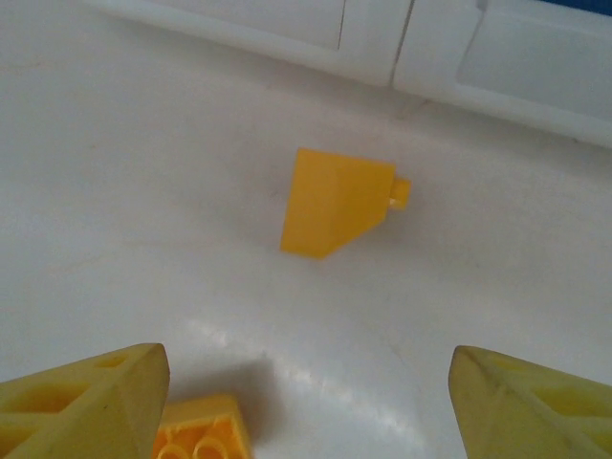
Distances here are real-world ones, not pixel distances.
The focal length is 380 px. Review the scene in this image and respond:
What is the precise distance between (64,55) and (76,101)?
19 millimetres

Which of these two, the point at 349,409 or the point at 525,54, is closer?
the point at 525,54

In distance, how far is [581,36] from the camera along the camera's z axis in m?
0.08

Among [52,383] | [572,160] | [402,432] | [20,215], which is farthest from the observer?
[20,215]

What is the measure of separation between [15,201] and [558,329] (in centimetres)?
22.7

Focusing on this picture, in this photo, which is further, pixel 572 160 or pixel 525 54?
pixel 572 160

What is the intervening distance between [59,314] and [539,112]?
7.78 inches

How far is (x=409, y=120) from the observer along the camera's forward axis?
0.431ft

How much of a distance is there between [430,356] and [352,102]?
0.10m

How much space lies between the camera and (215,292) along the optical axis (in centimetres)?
15.3

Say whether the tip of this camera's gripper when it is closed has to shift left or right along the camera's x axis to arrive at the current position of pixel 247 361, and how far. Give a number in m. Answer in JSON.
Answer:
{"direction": "left", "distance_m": 0.025}

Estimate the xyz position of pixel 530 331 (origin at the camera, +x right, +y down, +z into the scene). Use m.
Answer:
(0.079, 0.036, 0.131)

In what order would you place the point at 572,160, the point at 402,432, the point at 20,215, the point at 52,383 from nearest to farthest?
1. the point at 52,383
2. the point at 572,160
3. the point at 402,432
4. the point at 20,215

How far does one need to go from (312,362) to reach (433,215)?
0.240 ft

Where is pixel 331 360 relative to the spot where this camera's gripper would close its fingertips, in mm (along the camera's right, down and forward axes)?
(9, 18, 52)

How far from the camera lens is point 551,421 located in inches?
2.35

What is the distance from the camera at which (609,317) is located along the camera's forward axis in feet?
0.41

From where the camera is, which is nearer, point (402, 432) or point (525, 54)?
point (525, 54)

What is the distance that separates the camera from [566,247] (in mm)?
126

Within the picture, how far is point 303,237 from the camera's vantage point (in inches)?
4.39

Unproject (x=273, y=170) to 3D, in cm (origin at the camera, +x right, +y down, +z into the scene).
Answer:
(-1.2, -2.2, 14.3)

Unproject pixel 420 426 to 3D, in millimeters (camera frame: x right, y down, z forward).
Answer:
(44, 75, 142)

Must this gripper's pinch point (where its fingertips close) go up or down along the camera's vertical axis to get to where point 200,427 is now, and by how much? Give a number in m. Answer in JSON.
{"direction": "down", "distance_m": 0.040}

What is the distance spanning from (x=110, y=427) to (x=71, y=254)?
11.9 centimetres

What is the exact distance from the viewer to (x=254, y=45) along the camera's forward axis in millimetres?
106

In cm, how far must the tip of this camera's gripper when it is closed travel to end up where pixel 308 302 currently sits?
5.2

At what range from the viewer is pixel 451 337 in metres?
0.14
